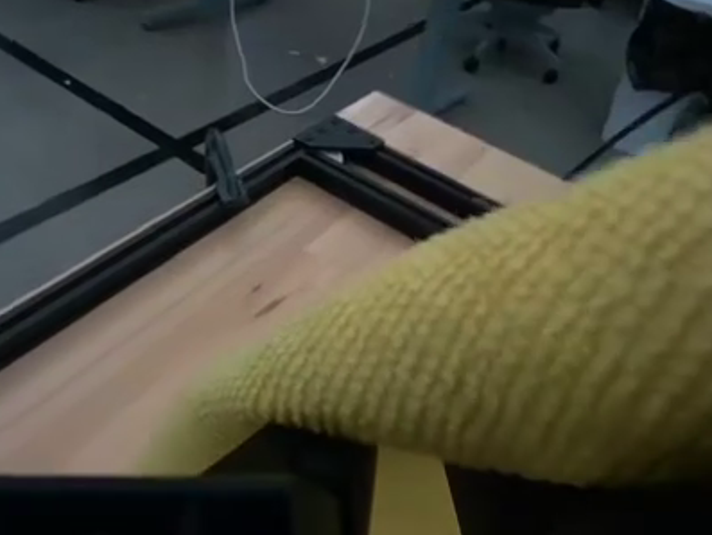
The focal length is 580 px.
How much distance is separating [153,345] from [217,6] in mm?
2798

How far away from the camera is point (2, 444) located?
306 millimetres

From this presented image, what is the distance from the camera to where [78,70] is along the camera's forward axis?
7.356ft

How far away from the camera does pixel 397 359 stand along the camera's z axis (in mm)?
64

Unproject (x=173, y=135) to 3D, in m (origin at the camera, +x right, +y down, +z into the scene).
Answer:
(-0.640, -0.461, 2.037)

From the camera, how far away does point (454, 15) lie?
2.109m

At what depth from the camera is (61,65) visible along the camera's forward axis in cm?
224.3

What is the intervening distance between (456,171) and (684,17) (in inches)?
90.66

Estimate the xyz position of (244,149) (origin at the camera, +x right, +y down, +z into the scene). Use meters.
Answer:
(-0.392, -0.414, 2.055)

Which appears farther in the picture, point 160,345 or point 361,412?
point 160,345

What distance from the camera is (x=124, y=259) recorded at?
1.298ft

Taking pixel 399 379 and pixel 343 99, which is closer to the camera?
pixel 399 379

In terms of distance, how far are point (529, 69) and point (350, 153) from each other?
258.0cm

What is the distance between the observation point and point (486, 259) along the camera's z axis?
0.210 ft

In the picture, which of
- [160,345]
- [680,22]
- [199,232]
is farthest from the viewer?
[680,22]

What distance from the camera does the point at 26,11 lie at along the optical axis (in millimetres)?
2515

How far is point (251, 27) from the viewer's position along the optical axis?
2720 mm

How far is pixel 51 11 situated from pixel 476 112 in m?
1.913

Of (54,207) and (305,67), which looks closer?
(54,207)

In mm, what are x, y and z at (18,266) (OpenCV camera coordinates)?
(-873, -2, 1501)

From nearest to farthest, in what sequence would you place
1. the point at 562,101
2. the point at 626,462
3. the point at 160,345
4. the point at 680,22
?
the point at 626,462 < the point at 160,345 < the point at 680,22 < the point at 562,101

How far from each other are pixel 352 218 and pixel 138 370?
214mm

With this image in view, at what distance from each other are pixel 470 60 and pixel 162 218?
2511mm
